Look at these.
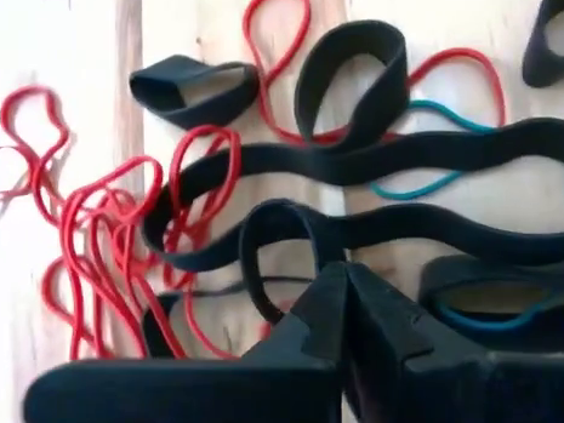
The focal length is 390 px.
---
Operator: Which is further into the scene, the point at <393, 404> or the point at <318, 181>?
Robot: The point at <318, 181>.
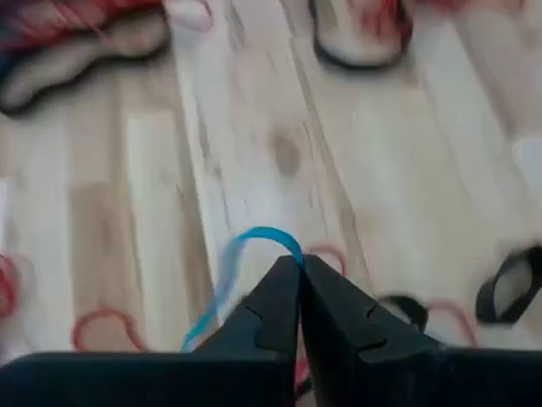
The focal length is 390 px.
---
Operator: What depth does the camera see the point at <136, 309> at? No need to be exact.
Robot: 24cm.
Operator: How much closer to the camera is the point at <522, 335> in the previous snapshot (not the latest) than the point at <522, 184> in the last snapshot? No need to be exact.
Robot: 16cm.
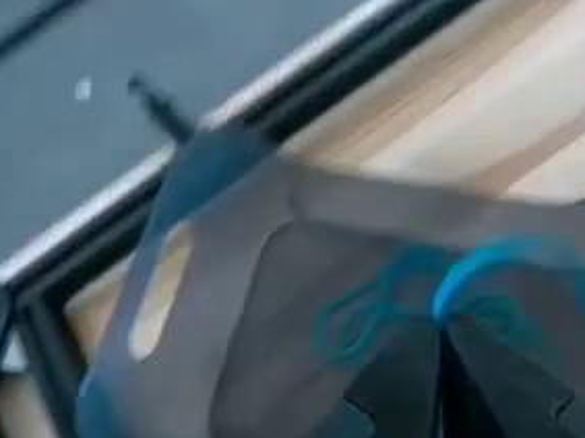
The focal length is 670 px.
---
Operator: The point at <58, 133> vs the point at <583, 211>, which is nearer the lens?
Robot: The point at <583, 211>.
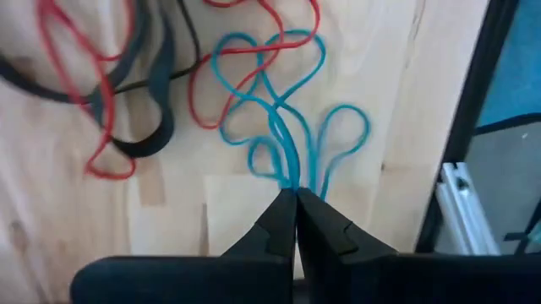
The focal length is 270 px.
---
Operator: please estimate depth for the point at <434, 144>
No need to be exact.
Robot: 21cm.
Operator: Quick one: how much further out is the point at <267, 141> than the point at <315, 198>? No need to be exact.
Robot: 9cm.
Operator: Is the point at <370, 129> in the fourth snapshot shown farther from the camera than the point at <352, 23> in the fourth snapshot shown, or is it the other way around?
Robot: The point at <370, 129> in the fourth snapshot shown.
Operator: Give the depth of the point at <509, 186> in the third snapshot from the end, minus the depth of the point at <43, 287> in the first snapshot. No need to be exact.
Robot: 7cm.
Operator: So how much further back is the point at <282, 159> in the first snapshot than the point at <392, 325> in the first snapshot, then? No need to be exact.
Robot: 8cm.
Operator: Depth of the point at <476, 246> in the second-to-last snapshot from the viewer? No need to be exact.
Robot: 30cm.
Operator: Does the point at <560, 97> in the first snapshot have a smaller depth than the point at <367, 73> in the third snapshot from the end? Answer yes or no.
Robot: Yes.
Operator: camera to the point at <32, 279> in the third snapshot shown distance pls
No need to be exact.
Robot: 37cm.
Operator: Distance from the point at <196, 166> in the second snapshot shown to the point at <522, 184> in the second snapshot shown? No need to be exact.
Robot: 22cm.
